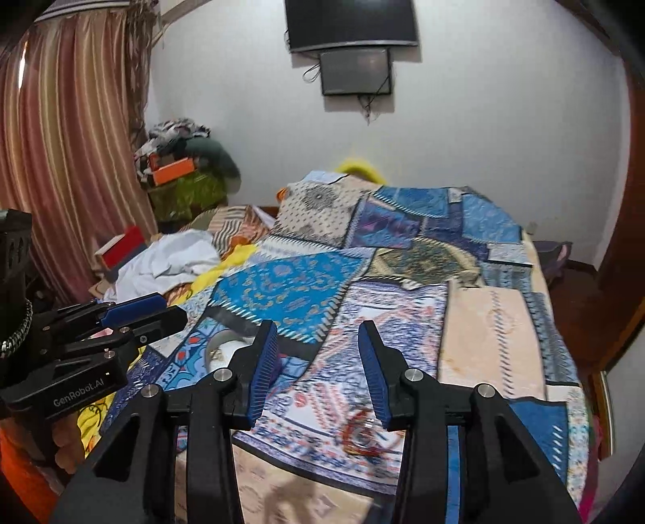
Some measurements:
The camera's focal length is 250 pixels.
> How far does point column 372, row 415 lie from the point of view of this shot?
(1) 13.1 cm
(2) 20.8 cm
(2)
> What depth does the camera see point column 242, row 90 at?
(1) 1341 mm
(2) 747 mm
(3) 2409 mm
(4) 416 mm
(1)
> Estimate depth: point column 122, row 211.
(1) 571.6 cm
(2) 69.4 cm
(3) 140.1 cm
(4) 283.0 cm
(3)
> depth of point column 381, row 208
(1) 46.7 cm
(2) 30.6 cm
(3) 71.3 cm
(3)
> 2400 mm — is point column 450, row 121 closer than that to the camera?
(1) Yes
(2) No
(1)
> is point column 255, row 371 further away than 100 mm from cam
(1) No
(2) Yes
(1)
